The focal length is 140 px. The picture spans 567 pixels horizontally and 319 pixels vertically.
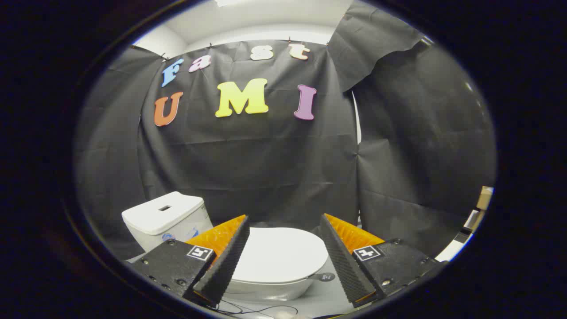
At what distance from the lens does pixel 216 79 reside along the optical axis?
2.827ft

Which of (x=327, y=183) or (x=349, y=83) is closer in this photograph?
(x=349, y=83)

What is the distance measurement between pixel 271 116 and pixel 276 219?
0.961m

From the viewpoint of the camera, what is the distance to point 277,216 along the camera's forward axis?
1130mm

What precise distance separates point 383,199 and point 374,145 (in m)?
0.409

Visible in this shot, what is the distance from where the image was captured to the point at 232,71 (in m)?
0.871

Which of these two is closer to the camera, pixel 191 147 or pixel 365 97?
pixel 365 97

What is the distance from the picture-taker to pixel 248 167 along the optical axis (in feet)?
3.366

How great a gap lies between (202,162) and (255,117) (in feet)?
1.885

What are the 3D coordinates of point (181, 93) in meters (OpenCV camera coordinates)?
(-0.900, -0.660, 0.808)

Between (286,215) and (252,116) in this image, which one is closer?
(252,116)

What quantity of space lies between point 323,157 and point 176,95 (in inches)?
54.96

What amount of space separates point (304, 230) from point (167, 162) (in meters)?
1.406

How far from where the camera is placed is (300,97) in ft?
3.196

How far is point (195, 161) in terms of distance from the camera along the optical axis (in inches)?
37.83

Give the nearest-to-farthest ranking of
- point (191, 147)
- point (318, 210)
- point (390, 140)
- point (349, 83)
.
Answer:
point (390, 140), point (349, 83), point (191, 147), point (318, 210)

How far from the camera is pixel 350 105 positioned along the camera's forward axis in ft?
3.006

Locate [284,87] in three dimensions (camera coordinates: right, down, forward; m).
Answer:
(-0.026, -0.639, 0.946)

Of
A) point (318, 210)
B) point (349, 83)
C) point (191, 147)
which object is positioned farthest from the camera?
point (318, 210)

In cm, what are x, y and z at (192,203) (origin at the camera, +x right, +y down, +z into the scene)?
(-41.7, 21.2, 50.1)

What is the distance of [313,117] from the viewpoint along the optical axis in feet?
3.308

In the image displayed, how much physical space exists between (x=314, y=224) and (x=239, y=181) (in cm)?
75.5

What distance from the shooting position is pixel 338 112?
96.1 centimetres
